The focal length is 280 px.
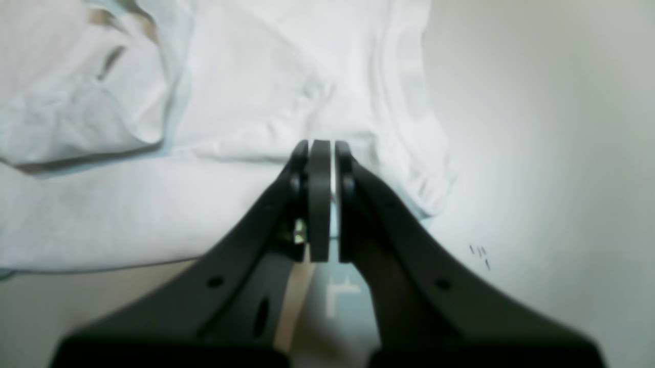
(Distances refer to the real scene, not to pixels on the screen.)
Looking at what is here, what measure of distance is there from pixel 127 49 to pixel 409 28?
0.209m

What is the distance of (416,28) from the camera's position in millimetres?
201

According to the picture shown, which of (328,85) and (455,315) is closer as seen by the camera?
(455,315)

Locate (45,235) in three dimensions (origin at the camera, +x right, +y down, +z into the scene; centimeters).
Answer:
(-19.8, 3.6, 19.4)

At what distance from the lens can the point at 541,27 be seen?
19.9cm

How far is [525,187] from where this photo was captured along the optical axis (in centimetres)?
18.2

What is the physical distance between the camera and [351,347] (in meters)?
0.174

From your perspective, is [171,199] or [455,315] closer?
[455,315]

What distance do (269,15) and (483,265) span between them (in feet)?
0.756

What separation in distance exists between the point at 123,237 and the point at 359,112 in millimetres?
182

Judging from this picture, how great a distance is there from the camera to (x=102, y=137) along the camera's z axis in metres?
0.194

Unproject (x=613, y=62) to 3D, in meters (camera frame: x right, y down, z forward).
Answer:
(0.200, -0.086, 0.192)

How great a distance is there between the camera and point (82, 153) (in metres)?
0.197

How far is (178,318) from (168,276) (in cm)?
16.3

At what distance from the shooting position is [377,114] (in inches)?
7.50

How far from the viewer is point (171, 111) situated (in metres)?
0.203

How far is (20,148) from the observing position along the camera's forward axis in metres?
0.200

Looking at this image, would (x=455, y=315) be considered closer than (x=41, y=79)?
Yes

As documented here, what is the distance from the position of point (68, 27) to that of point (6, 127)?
91mm

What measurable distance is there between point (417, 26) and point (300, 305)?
0.687 feet

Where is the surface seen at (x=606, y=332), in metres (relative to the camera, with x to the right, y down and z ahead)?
(0.168, 0.090, 0.166)
